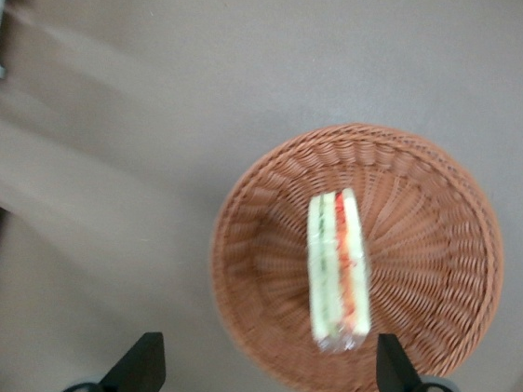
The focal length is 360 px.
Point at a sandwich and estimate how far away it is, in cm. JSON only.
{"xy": [336, 270], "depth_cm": 31.8}
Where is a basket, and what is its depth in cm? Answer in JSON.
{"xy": [436, 274], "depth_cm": 39.4}
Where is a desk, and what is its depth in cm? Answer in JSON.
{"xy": [167, 106], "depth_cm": 40.2}
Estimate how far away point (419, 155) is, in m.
0.334
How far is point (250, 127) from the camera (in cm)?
39.8
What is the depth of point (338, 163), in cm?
39.0
